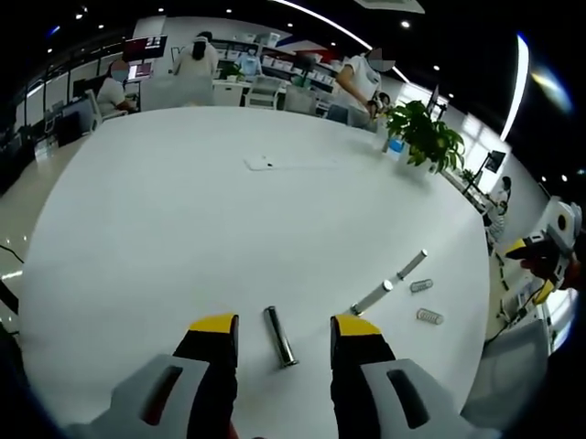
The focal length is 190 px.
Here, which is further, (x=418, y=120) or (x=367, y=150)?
(x=367, y=150)

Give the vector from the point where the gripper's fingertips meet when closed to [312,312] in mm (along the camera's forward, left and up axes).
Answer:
(67, -21, -27)

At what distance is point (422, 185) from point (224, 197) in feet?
2.72

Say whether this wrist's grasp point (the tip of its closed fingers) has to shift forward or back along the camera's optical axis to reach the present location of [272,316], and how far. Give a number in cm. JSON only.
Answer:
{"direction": "forward", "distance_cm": 4.6}

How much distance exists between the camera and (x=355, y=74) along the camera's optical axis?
106.4cm

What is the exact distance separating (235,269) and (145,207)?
0.529 ft

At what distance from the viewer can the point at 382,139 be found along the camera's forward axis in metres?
0.79

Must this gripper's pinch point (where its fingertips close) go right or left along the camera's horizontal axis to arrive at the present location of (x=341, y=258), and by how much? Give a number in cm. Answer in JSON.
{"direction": "right", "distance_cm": 6.8}

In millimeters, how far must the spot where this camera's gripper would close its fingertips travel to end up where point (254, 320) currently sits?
63

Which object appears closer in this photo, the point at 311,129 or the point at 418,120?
the point at 418,120

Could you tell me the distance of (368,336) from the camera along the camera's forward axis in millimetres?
79

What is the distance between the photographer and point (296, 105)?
201.4 centimetres

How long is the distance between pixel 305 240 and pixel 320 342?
0.13 metres

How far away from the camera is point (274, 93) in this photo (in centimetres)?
238.5

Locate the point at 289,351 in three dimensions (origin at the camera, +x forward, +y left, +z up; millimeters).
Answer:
(140, -1, -104)

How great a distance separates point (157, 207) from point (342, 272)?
262 mm

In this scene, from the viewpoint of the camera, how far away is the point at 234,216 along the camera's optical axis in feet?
0.82

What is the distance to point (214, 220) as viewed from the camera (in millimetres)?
235

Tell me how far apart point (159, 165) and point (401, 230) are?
489 mm

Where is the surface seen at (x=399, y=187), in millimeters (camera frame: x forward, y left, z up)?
(534, -354, 129)

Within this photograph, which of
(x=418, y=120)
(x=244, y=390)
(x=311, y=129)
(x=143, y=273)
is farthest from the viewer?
(x=311, y=129)

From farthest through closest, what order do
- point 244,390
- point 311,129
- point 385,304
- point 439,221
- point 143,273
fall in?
point 311,129
point 439,221
point 385,304
point 143,273
point 244,390

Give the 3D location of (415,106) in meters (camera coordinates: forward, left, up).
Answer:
(0.537, -0.510, 0.490)

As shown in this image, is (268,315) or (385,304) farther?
(385,304)

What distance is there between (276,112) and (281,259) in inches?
34.48

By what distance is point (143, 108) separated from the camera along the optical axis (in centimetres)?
60.0

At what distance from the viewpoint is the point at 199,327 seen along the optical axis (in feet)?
0.26
